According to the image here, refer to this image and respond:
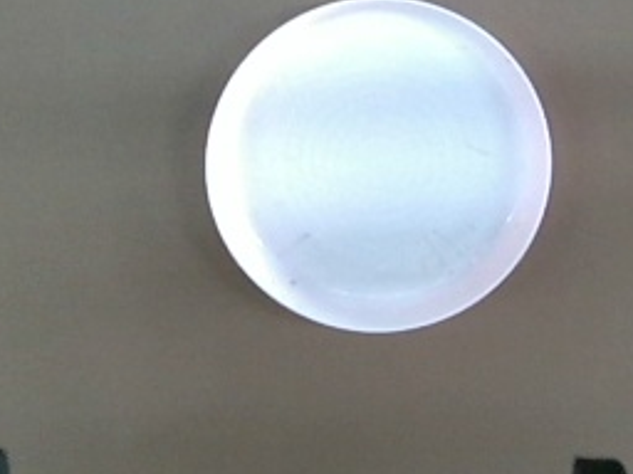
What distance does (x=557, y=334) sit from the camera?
55.7 cm

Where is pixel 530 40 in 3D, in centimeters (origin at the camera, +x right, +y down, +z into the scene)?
(11.6, -10.6, 50.6)

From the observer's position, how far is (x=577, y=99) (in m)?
0.515

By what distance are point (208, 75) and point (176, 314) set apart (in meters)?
0.140

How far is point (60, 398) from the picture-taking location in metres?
0.578

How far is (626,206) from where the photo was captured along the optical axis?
53.2cm

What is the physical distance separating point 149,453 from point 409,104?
0.847 ft

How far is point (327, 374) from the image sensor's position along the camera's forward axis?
0.569m

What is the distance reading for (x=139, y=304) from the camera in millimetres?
559

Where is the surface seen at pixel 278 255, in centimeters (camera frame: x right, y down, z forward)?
(-2.1, 0.9, 54.0)

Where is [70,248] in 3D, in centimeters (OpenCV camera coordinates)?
(-13.8, 0.5, 54.9)

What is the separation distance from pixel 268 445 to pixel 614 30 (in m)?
0.311

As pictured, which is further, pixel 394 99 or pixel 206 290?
pixel 206 290

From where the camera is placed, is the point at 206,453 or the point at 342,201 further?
the point at 206,453

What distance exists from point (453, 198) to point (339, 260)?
2.85 inches

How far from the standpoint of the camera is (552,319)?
0.554 m

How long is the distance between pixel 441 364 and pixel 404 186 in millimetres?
111

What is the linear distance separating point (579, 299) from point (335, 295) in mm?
141

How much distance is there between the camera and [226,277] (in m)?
0.552

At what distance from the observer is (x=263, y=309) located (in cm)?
55.7
